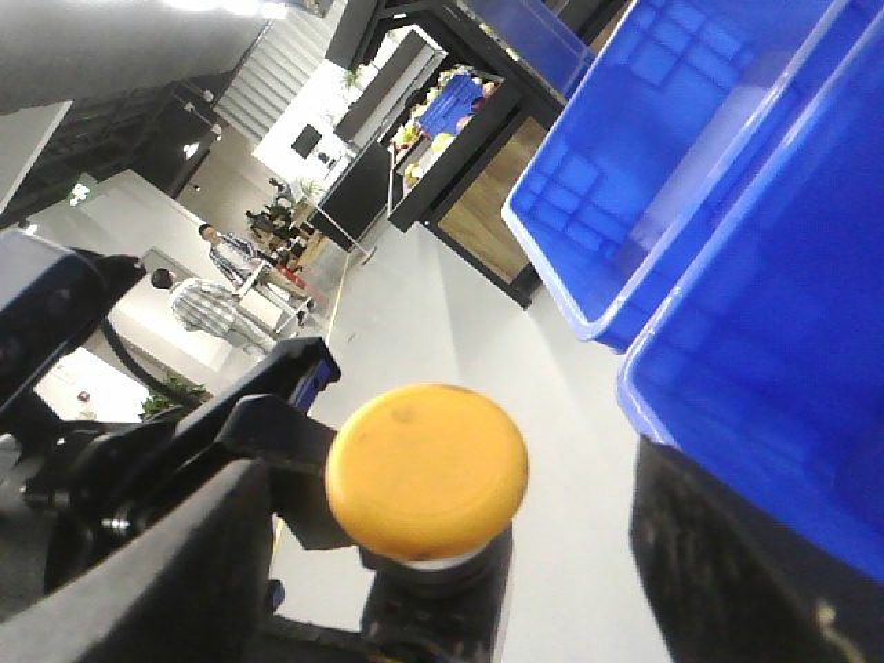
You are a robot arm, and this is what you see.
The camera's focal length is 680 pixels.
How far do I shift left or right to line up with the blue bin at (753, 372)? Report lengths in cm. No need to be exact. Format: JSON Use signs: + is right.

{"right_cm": 18}

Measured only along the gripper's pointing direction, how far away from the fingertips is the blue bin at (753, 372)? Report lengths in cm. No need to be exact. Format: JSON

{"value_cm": 28}

